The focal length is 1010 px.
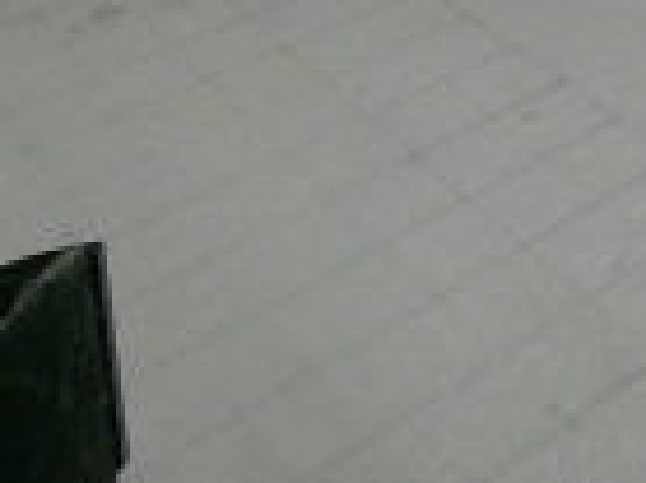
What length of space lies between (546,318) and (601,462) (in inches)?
1.36

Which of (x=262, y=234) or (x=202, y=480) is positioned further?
(x=262, y=234)

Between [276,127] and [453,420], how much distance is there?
97 mm

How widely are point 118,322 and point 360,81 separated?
0.306 ft

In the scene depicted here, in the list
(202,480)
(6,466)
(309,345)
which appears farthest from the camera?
(309,345)

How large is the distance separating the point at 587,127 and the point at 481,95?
0.029 metres

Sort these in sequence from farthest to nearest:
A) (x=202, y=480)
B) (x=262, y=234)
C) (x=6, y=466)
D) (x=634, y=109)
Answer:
1. (x=634, y=109)
2. (x=262, y=234)
3. (x=202, y=480)
4. (x=6, y=466)

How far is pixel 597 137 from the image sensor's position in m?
0.240

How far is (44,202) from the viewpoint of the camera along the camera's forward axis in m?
0.239

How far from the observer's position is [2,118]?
264 mm

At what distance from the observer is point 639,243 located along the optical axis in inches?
8.37

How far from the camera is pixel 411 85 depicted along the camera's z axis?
26.0 centimetres

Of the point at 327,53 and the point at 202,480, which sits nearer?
the point at 202,480

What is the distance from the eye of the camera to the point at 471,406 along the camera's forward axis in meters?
0.187

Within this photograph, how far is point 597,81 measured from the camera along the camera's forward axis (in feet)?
0.836

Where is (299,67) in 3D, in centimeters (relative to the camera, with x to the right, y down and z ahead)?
(-0.5, -4.6, 26.9)

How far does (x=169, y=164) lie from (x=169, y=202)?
0.014 m

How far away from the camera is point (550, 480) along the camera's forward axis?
0.570 feet

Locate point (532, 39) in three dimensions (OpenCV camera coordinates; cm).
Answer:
(5.7, -5.5, 27.1)

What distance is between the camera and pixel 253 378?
0.196 m

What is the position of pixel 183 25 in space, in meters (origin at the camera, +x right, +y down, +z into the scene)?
(-0.038, -0.060, 0.288)

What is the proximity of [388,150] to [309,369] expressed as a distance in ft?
0.221

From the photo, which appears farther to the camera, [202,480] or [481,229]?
[481,229]
